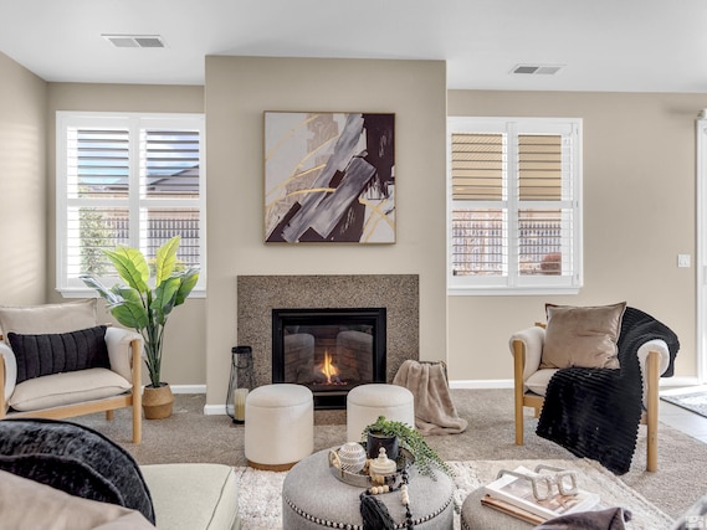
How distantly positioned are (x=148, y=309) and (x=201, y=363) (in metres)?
0.96

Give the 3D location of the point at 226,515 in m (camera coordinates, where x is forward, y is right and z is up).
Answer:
(1.61, -0.43, -0.85)

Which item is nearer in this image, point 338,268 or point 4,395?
point 4,395

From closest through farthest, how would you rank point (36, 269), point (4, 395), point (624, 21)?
point (4, 395), point (624, 21), point (36, 269)

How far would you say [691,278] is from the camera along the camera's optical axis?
15.5 ft

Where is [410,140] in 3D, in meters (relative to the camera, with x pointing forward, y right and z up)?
(3.87, 0.45, 0.99)

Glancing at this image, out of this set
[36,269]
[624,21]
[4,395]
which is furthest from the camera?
[36,269]

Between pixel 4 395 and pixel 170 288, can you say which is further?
pixel 170 288

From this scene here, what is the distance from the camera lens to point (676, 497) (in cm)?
255

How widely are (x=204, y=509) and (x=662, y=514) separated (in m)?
2.15

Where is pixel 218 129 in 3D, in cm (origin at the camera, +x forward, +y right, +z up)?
(374, -106, 106)

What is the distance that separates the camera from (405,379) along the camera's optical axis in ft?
11.9

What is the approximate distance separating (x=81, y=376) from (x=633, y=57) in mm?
4665

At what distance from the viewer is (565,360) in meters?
3.25

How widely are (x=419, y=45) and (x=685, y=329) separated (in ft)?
12.1

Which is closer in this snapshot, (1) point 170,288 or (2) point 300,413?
(2) point 300,413

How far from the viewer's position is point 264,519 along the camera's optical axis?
7.37 feet

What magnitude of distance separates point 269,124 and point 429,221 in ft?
4.85

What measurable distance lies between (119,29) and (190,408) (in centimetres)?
290

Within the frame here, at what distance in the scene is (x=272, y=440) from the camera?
2786mm

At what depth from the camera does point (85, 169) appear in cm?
435

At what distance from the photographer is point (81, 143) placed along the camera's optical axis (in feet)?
14.3

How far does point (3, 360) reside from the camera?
2702 mm
